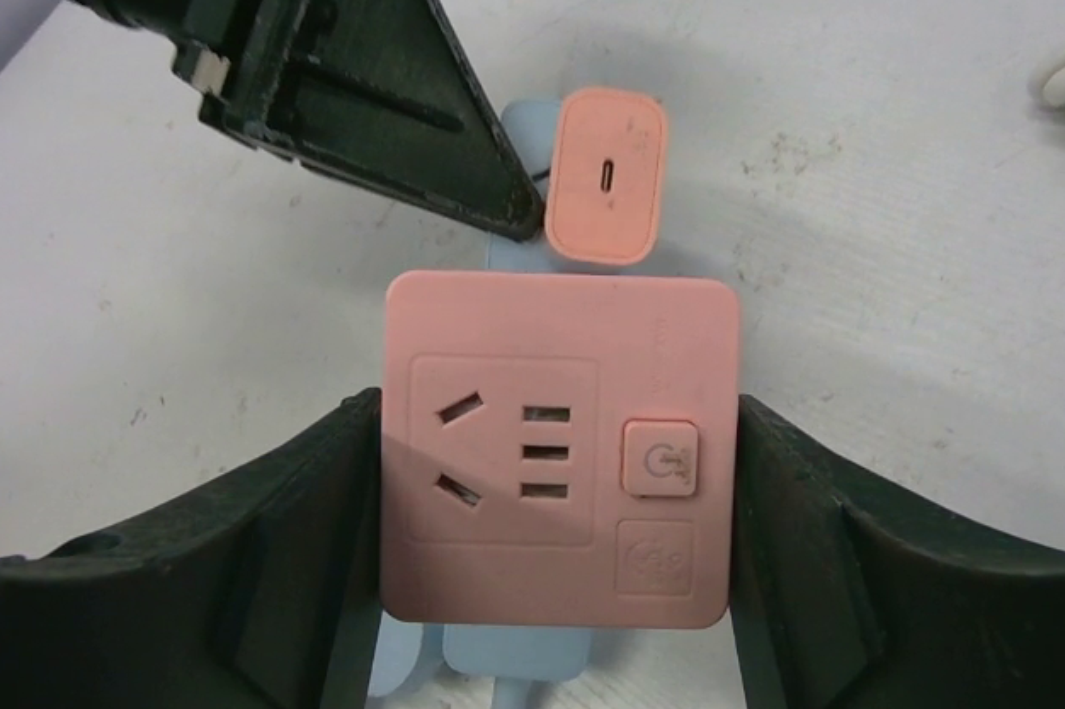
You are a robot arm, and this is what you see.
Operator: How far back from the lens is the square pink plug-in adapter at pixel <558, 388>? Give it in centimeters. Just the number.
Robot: 11.8
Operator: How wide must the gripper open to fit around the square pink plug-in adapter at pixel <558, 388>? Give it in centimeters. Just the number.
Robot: 5.6
